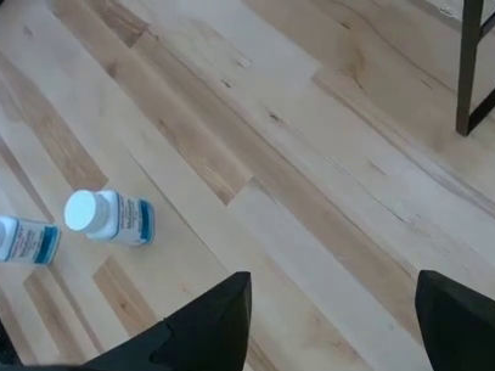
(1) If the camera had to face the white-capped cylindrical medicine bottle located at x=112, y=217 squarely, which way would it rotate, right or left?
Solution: left
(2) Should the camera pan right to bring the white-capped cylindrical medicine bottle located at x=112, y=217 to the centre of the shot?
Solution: no
